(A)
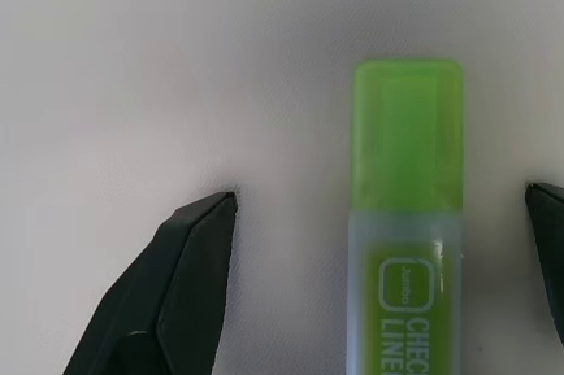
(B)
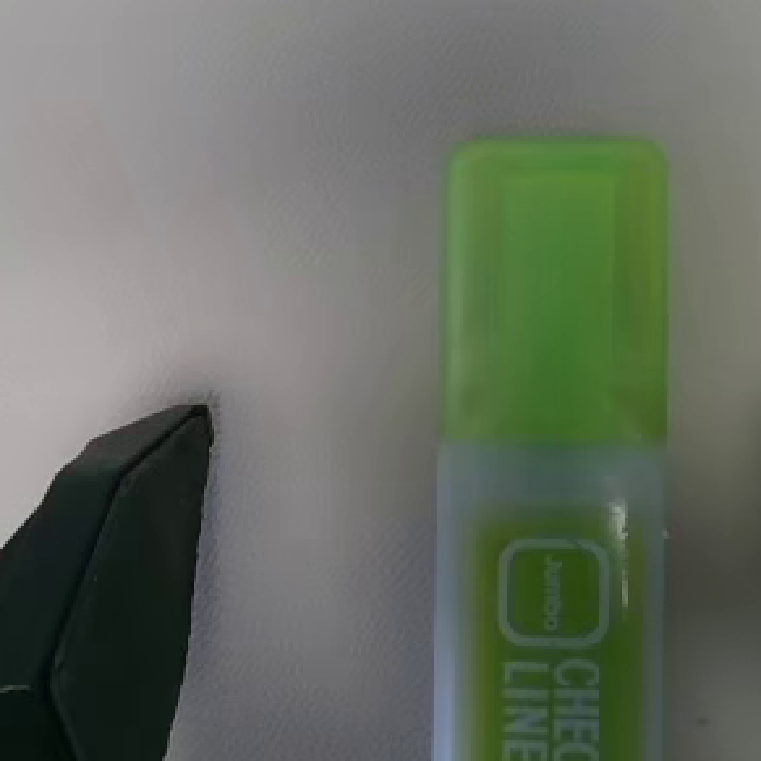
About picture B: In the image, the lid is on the right.
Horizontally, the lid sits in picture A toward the right.
